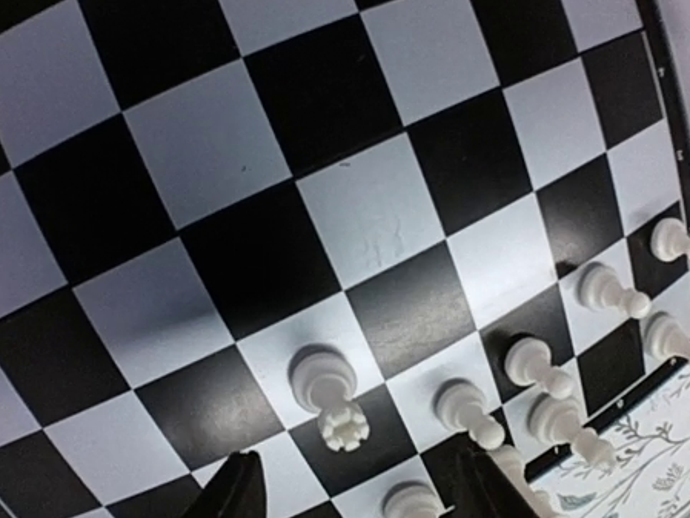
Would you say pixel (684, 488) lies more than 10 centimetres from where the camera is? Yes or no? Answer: yes
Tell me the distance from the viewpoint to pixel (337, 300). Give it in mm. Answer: 138 millimetres
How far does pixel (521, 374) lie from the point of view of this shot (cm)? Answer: 15.5 centimetres
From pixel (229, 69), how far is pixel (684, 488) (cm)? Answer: 32.2 centimetres
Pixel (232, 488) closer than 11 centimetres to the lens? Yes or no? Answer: yes
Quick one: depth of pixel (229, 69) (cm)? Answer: 11.6 centimetres
